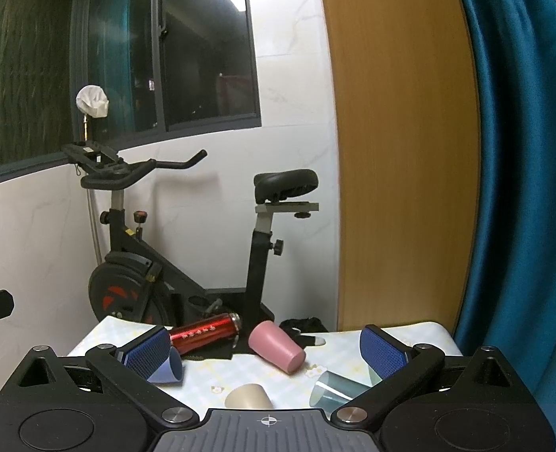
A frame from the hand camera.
distance from camera to the pale patterned table at pixel x=239, y=373: 520 millimeters
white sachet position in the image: not in this picture
the beige cup distance from viewpoint: 387 millimeters
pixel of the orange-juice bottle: orange-juice bottle not found
depth to point x=237, y=129: 1137 millimeters
pink cup (x, y): x=277, y=346
